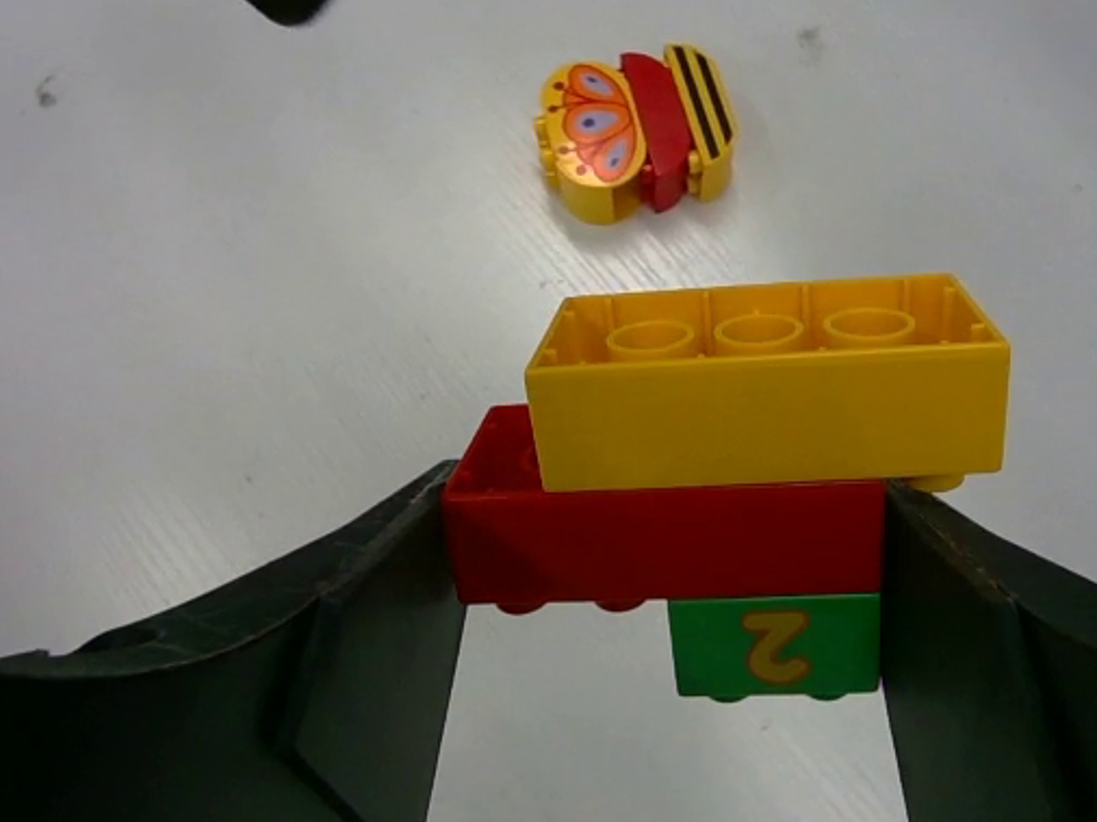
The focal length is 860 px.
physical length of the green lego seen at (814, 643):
3 centimeters.
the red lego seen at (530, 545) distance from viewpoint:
12 centimeters.
